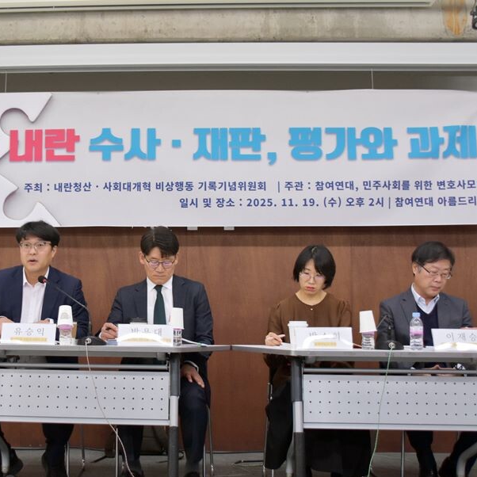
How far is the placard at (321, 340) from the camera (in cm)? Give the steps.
Edge pixels: (290, 338), (352, 338)
Physical size ≈ 26.7 cm
Size in pixels = 352 - 290 = 62 px
Focal length ≈ 740 px
Distance = focal length · physical size / size in pixels = 740 · 26.7 / 62 = 318.7 cm
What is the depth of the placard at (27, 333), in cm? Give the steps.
Edge pixels: (1, 332), (56, 334)
Physical size ≈ 25.5 cm
Size in pixels = √((56 - 1)² + (334 - 332)²) = 55 px
Distance = focal length · physical size / size in pixels = 740 · 25.5 / 55 = 343.1 cm
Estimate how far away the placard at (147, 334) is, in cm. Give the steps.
Edge pixels: (117, 333), (173, 335)
Physical size ≈ 25.1 cm
Size in pixels = √((173 - 117)² + (335 - 333)²) = 56 px
Distance = focal length · physical size / size in pixels = 740 · 25.1 / 56 = 331.7 cm
